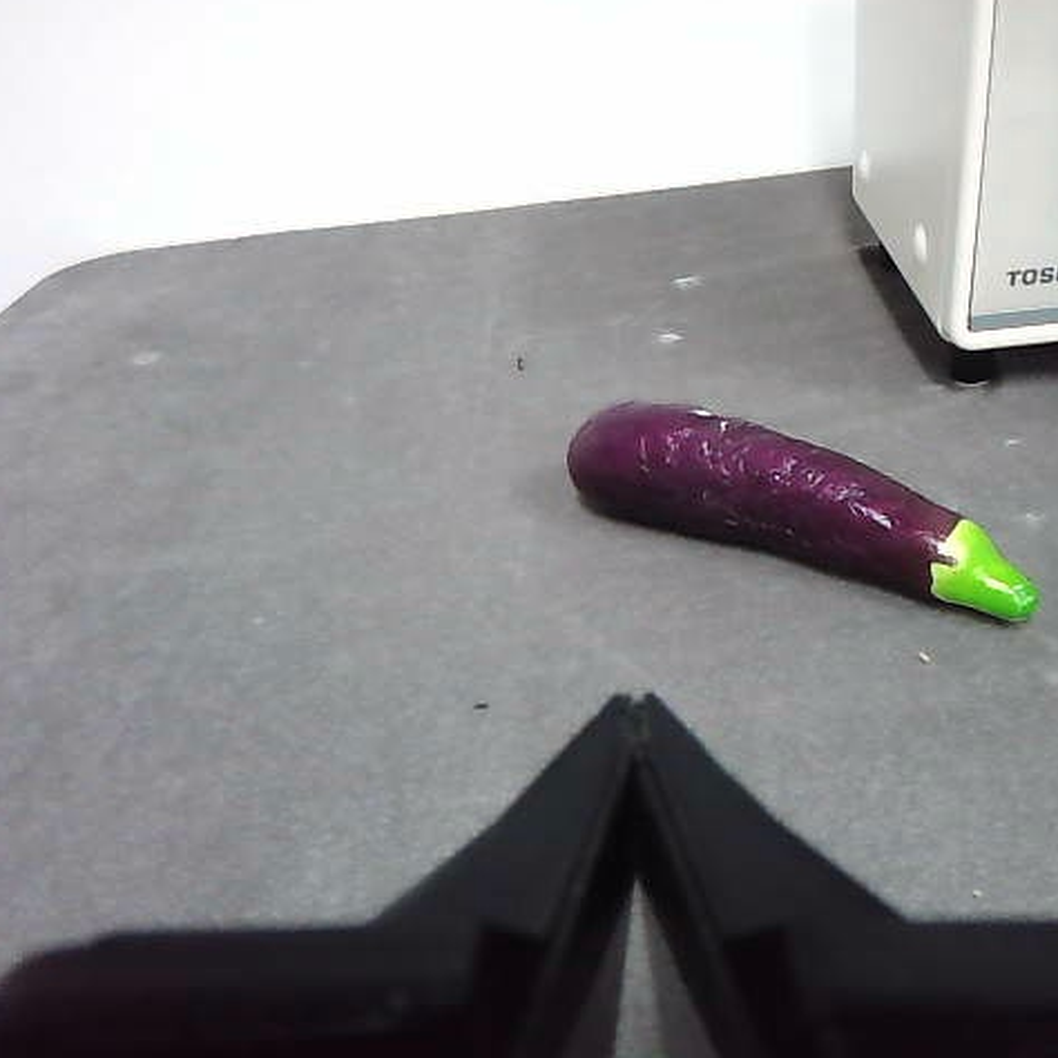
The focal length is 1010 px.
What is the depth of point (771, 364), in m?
0.48
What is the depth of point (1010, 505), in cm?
36.3
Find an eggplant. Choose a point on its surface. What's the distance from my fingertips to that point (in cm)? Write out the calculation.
Where the fingertips would meet: pixel (641, 767), depth ~ 12.3 cm
Eggplant: pixel (793, 505), depth ~ 33.1 cm
Ahead = object depth - fingertip depth = 33.1 - 12.3 = 20.8 cm
Right of the fingertips ~ 5.1 cm
Down from the fingertips ~ -3.6 cm
Distance = sqrt(ahead**2 + right**2 + down**2) = sqrt(20.8**2 + 5.1**2 + (-3.6)**2) = 21.7 cm
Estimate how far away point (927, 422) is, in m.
0.41
